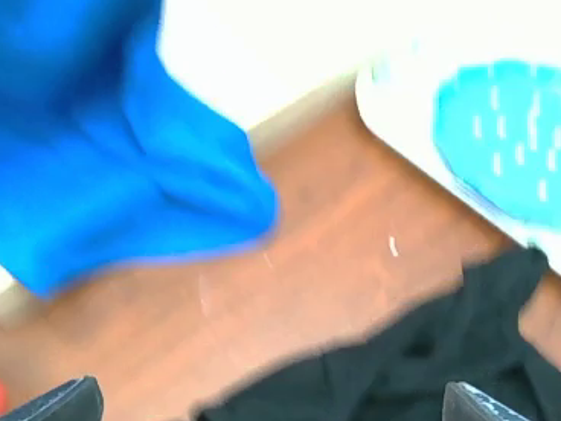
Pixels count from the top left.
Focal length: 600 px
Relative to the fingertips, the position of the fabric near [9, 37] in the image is higher.
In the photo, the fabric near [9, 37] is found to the left of the gripper.
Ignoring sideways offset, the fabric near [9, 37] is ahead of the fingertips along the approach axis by 25.0 cm.
